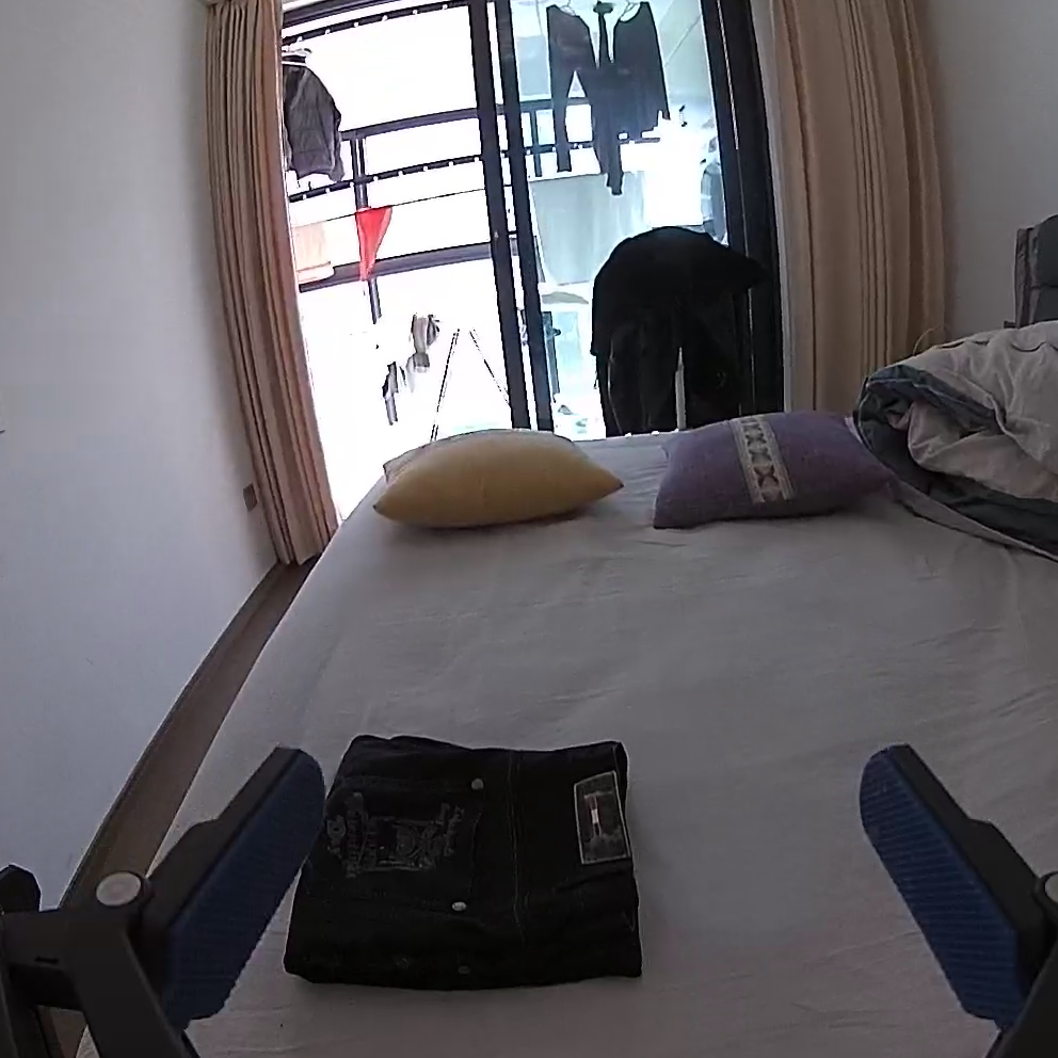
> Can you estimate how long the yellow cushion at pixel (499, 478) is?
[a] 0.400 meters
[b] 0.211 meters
a
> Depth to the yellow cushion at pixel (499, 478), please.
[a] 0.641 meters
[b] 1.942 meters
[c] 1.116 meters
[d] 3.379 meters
c
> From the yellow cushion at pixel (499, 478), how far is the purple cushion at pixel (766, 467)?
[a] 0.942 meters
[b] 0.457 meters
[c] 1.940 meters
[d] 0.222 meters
b
